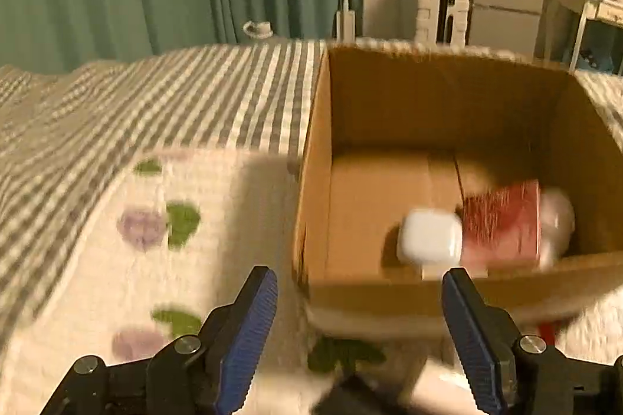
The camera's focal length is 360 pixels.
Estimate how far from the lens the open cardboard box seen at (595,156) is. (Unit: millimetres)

242 mm

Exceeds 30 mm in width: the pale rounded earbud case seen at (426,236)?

yes

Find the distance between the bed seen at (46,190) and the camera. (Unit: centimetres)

23 cm

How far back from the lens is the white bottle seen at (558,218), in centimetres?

26 cm

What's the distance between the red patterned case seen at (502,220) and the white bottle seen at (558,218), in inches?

2 in

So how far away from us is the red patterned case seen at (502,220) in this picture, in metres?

0.27 m

